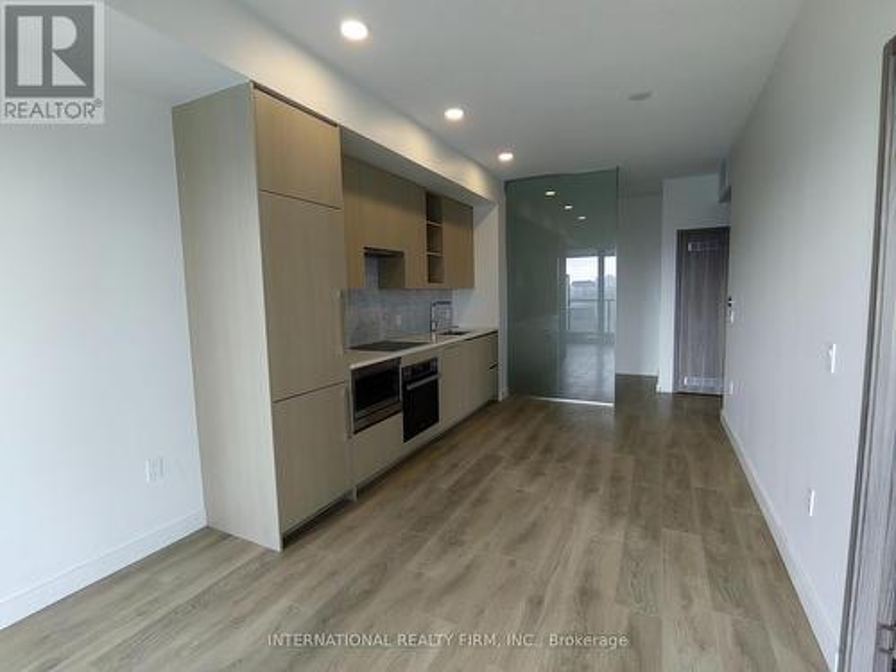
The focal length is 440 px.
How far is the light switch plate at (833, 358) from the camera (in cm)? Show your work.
Edge pixels: (832, 343), (832, 373)
Actual size ≈ 11.5 cm
Apparent size = 373 − 343 = 30 px
Distance from the camera = focal length × actual size / apparent size = 440 × 11.5 / 30 = 168.7 cm
